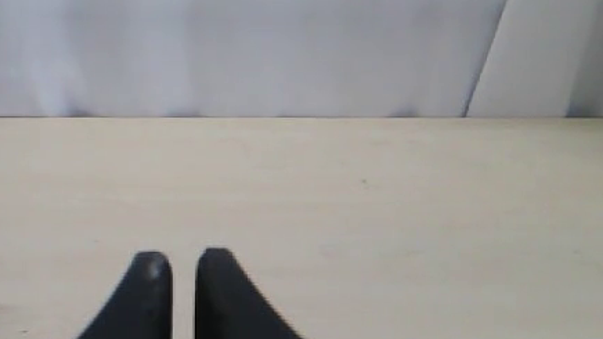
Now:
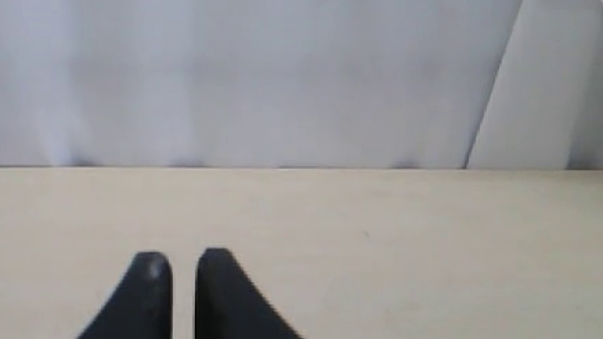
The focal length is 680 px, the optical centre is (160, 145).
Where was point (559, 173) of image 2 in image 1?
[560, 121]
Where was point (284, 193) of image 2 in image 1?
[281, 143]
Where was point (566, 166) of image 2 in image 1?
[566, 114]
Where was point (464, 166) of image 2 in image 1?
[464, 115]
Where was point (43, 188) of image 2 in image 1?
[39, 139]
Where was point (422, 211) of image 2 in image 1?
[420, 160]
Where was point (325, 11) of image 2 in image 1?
out of view
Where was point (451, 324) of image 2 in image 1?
[447, 269]
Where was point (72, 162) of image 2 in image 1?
[67, 113]
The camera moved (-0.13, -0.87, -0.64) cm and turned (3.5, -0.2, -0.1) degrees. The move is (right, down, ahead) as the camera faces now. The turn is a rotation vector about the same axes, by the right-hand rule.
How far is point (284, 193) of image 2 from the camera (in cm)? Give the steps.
Match in image 1: (281, 143)
Lens distortion: small
Corrected for the turn = (281, 143) rotated by (-3.5, 0.2, 0.1) degrees = (284, 185)
Parallax in y = 185 - 193 = -8 px, too small to triangulate
Estimated depth ≈ 68.2 cm
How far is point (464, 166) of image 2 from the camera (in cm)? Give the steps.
Match in image 1: (464, 115)
Lens distortion: small
Corrected for the turn = (464, 115) rotated by (-3.5, 0.2, 0.1) degrees = (467, 157)
Parallax in y = 157 - 166 = -9 px, too small to triangulate
Estimated depth ≈ 73.8 cm
